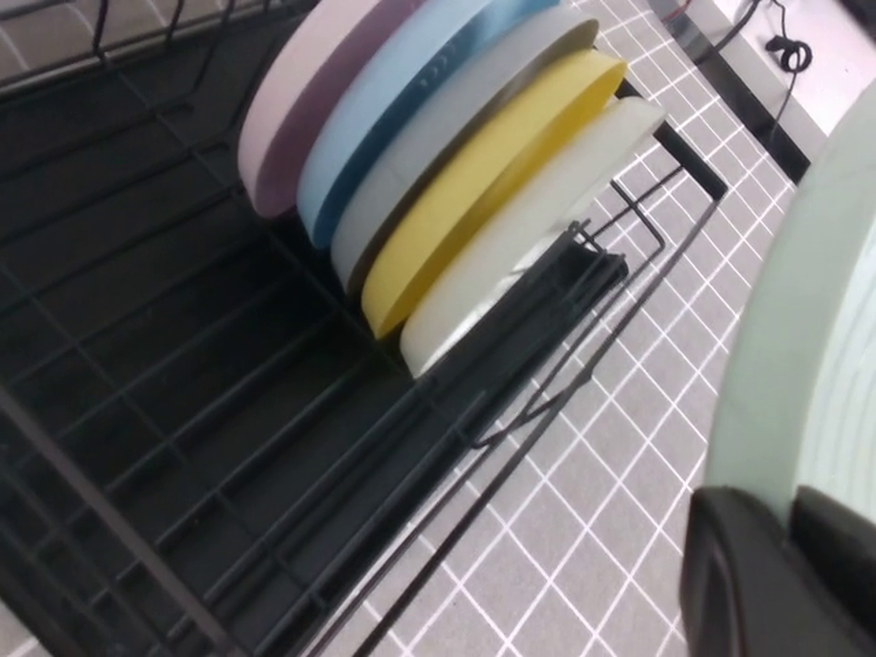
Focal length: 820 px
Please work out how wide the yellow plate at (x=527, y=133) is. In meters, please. 0.028 m
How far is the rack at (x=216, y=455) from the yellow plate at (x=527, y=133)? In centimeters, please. 20.6 cm
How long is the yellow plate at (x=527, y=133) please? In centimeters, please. 16.1 cm
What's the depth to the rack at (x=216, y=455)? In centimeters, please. 39.3 cm
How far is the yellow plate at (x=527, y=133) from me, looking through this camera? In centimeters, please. 34.9 cm
